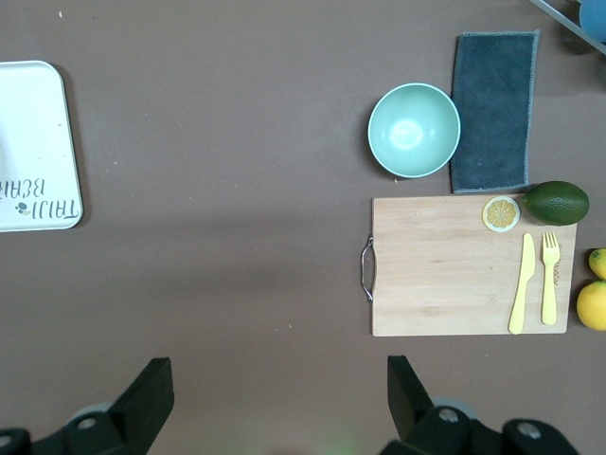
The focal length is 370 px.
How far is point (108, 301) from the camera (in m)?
0.641
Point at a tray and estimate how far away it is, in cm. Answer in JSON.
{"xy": [38, 143], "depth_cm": 59.8}
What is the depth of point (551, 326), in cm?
61.6
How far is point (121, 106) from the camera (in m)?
0.585
